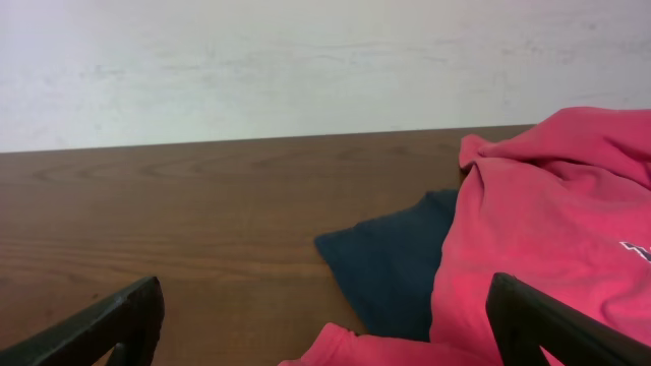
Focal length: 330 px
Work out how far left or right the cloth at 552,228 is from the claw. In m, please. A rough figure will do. 0.19 m right, roughly.
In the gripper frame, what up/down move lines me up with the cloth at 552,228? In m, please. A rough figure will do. It's 0.07 m down.
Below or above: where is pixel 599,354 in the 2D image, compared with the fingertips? In the 2D image, pixel 599,354 is below the fingertips.
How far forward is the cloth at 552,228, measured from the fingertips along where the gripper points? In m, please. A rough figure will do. Around 0.15 m to go.
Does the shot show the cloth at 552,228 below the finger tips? No.
